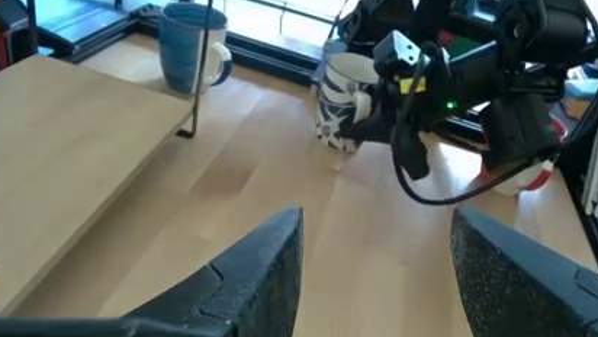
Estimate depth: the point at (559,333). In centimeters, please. 6.3
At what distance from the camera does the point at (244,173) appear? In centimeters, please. 54.5
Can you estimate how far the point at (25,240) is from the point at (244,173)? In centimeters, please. 23.7
